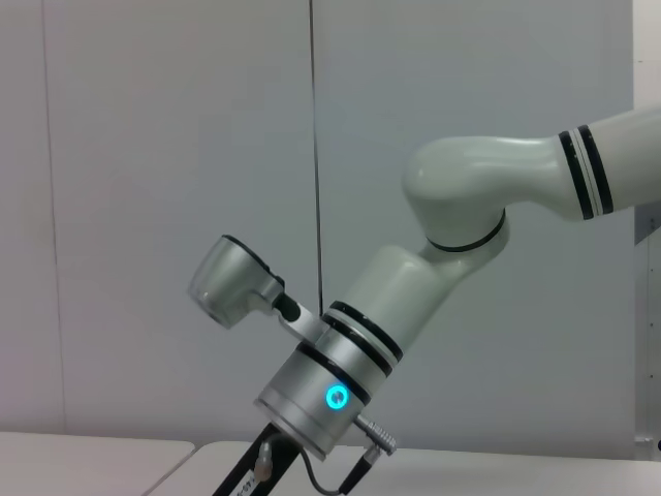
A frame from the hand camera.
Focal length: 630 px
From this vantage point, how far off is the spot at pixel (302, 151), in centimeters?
Approximately 78.1 cm.
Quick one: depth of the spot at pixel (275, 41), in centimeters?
Close to 77.1 cm.
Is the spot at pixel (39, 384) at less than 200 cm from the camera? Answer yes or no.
Yes.
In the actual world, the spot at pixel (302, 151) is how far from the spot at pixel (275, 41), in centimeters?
About 13.6 cm.
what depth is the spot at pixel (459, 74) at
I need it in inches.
The depth is 28.8 in.
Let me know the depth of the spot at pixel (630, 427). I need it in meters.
I'd say 0.741 m.
